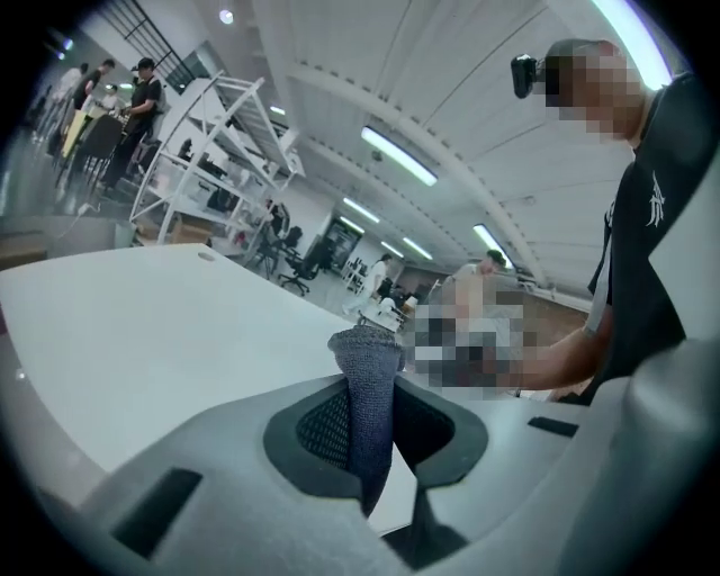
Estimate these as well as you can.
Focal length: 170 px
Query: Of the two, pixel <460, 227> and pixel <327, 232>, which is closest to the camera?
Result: pixel <460, 227>
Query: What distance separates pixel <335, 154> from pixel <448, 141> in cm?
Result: 279 centimeters
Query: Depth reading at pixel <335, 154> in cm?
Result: 345 centimeters
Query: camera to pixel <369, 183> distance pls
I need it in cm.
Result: 380 centimeters
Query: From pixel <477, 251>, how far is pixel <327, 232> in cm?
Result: 449 centimeters
